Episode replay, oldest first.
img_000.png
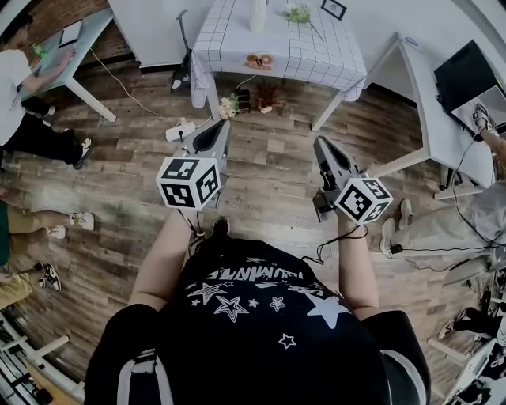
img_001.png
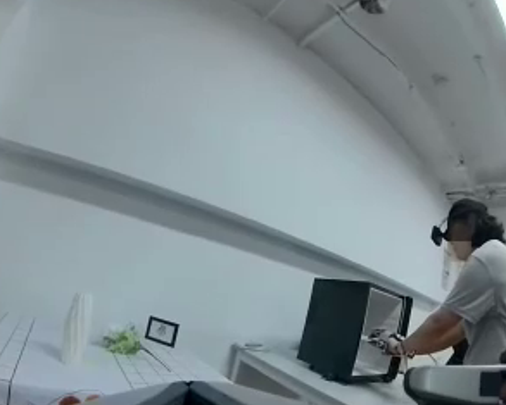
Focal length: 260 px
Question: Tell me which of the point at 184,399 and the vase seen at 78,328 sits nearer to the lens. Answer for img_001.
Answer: The point at 184,399.

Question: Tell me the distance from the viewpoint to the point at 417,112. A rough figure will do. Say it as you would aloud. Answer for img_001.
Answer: Two hundred fifty-eight centimetres.

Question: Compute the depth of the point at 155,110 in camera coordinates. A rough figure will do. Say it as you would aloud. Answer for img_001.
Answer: One hundred twenty-five centimetres.

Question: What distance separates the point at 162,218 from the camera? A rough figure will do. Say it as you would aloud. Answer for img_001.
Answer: One hundred thirty-two centimetres.

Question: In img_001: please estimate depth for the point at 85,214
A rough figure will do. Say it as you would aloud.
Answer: One hundred nine centimetres.

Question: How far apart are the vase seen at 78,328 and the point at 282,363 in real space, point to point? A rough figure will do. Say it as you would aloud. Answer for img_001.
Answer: One hundred ten centimetres.

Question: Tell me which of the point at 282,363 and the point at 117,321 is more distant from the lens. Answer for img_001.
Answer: The point at 282,363.

